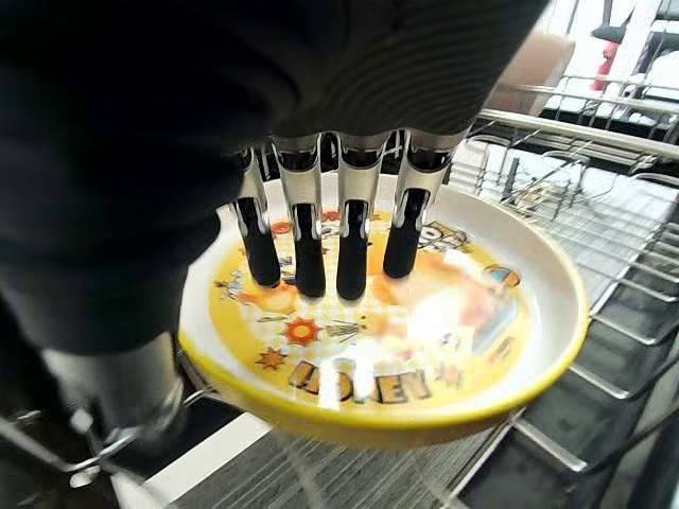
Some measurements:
[INFO] which nearer point (x=420, y=119) or point (x=562, y=282): point (x=420, y=119)
[INFO] Euclidean point (x=346, y=250)–point (x=420, y=119): 75 mm
[INFO] point (x=346, y=250) range from camera: 152 mm
[INFO] more distant of point (x=454, y=347) / point (x=138, y=346): point (x=454, y=347)
[INFO] point (x=156, y=438) range from camera: 123 mm
[INFO] point (x=116, y=271) z distance from camera: 79 mm
